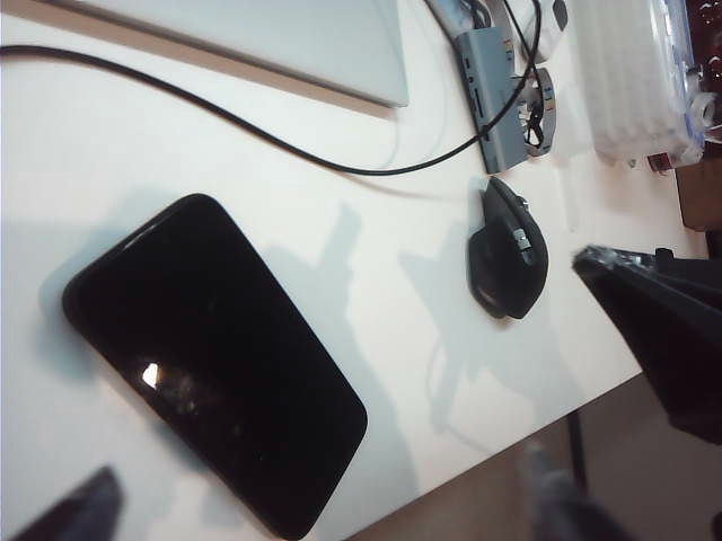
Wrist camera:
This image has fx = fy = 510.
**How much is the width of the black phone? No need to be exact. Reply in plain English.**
The true width of the black phone is 8 cm.

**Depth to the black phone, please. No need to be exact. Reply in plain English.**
The z-distance from the camera to the black phone is 22 cm.

